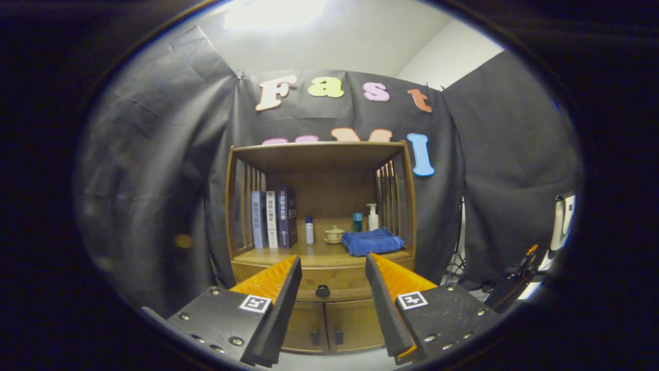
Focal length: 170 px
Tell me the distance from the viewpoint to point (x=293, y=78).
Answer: 1007 millimetres
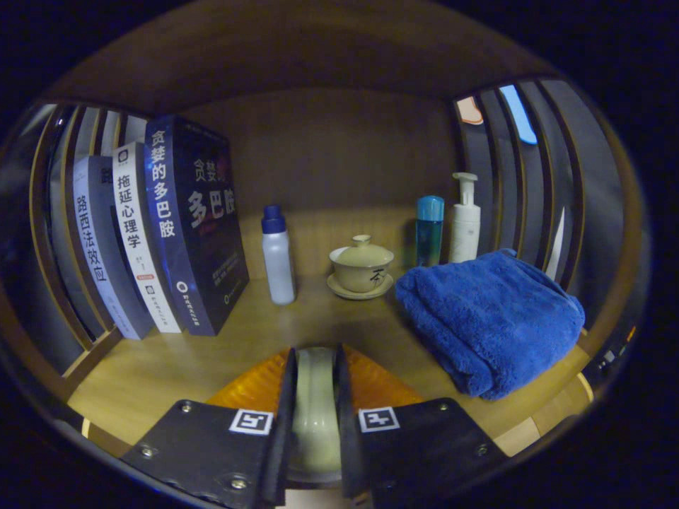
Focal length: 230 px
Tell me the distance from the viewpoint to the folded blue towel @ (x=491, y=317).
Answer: 147 millimetres
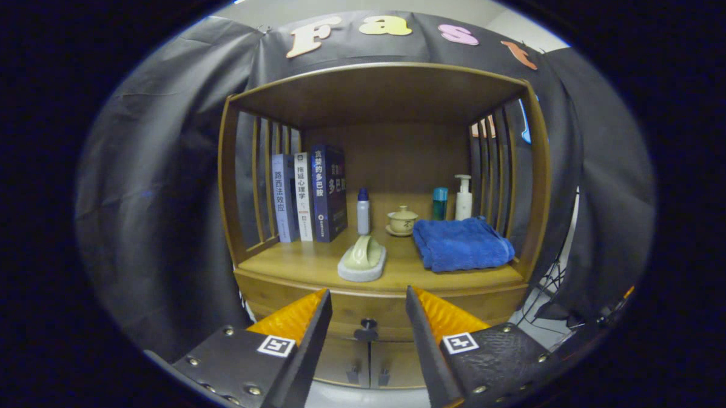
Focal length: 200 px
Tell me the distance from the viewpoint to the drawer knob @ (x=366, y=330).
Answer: 245 millimetres
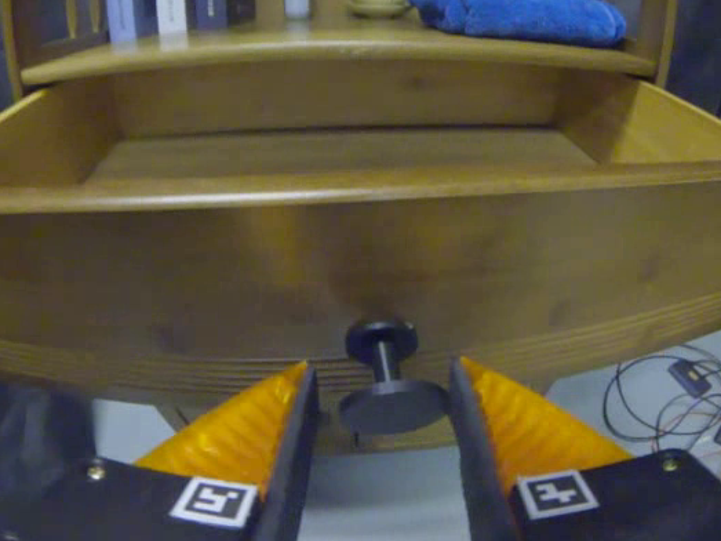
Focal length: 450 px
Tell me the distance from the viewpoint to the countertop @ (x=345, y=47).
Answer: 276 millimetres
